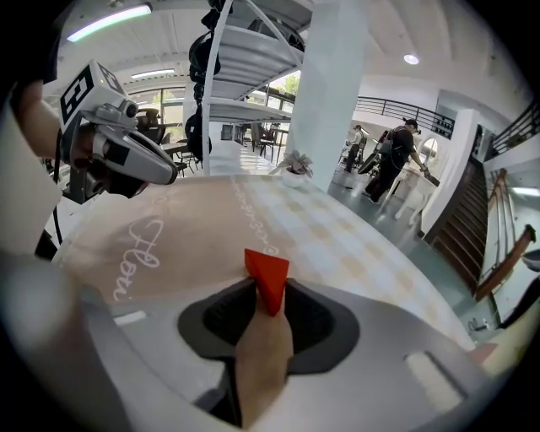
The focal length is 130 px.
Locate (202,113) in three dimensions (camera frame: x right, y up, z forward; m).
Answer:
(-0.326, 0.477, 0.451)

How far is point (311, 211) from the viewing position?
24.8 centimetres

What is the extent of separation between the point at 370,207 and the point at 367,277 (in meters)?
2.195

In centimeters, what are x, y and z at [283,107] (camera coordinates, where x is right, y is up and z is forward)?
(43.0, 397.3, 381.0)

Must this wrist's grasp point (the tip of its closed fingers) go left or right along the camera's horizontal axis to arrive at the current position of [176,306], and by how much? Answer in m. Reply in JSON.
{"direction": "left", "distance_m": 0.076}

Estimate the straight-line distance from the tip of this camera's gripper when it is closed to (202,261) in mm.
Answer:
71

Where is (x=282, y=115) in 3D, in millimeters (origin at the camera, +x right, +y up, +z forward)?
(59, 587, 625)

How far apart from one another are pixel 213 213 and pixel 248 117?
119.5 centimetres

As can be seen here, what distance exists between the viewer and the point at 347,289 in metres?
0.120

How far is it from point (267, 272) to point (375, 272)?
160 millimetres

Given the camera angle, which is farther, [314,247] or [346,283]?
[314,247]

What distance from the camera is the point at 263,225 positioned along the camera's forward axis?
0.189m

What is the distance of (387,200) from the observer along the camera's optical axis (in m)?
2.215

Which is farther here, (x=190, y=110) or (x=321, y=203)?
(x=190, y=110)

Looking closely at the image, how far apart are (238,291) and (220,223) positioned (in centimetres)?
11.8

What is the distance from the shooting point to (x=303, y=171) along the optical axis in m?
0.294

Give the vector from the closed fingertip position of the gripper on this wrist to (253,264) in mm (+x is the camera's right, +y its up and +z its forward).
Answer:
(-10, 10, 1)

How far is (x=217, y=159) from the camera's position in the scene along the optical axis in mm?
993

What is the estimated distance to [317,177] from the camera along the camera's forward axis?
687 millimetres

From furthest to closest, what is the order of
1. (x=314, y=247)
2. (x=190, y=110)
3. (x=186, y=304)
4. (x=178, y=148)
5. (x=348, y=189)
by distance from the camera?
(x=190, y=110)
(x=348, y=189)
(x=178, y=148)
(x=314, y=247)
(x=186, y=304)

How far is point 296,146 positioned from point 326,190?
1.118 feet

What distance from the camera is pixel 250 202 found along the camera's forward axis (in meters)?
0.237

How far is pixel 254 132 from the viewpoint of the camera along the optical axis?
7.608 ft

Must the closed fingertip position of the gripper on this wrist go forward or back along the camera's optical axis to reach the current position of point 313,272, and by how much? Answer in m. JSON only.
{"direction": "forward", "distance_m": 0.029}

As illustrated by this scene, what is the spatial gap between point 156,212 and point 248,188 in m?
0.188

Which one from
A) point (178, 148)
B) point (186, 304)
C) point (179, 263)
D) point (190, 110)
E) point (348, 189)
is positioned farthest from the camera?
point (190, 110)
